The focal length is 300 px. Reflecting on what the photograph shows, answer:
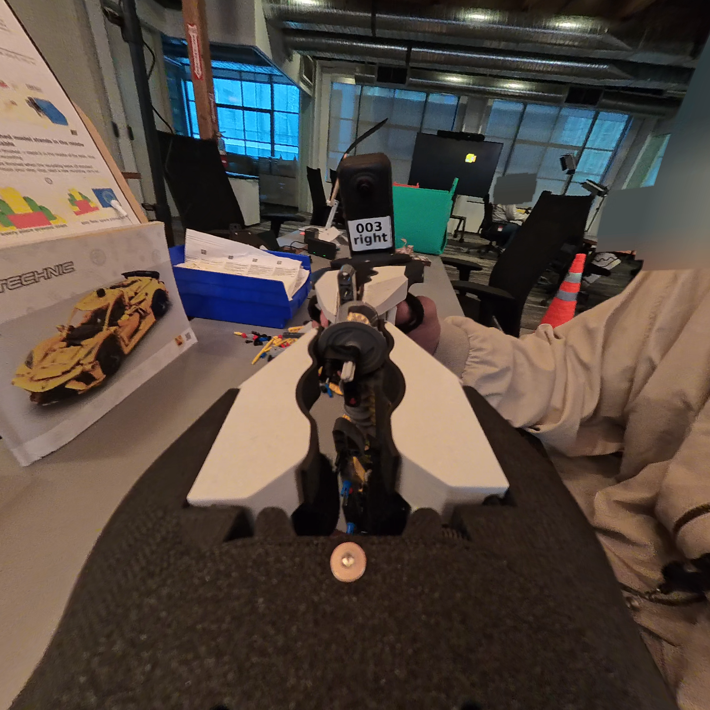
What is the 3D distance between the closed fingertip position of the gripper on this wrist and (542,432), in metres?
0.352

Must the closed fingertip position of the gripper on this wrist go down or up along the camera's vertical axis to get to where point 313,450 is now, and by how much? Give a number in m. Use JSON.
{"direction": "down", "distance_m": 0.038}

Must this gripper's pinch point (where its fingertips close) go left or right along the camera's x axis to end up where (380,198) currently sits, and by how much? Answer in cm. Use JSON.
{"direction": "right", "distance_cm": 2.2}

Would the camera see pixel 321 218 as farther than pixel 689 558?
Yes

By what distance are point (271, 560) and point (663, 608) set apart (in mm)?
397

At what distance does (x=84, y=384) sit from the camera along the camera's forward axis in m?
0.329

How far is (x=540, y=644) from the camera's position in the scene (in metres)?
0.041

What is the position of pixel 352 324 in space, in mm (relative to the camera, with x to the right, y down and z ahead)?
(-1, -12, 115)

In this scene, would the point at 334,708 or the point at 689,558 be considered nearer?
the point at 334,708

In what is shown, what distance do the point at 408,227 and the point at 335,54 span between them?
18.478 ft

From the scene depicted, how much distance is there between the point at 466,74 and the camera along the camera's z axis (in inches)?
195.57

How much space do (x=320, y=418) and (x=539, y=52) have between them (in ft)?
19.915

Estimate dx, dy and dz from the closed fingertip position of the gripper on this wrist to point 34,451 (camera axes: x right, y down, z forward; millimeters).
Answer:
(-314, 109, 139)

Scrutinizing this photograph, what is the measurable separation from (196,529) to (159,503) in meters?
0.011

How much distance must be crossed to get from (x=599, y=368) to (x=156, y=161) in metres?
0.896

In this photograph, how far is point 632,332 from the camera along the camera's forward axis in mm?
339

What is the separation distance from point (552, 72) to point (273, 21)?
409.2 centimetres

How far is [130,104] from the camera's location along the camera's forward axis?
3980 millimetres

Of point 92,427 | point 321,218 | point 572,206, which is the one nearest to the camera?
point 92,427

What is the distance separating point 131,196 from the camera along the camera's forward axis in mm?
440

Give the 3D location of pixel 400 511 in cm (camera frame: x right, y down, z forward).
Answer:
(2.6, 9.1, 17.4)

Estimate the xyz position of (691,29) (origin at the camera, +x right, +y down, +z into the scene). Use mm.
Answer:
(3805, -3680, 3367)

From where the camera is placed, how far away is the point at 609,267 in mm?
3213

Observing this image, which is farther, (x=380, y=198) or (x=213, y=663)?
(x=380, y=198)

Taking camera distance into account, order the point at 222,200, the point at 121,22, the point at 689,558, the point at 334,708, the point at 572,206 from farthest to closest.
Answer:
the point at 222,200 → the point at 572,206 → the point at 121,22 → the point at 689,558 → the point at 334,708

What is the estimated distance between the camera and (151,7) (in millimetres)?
3941

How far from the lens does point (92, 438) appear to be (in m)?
0.326
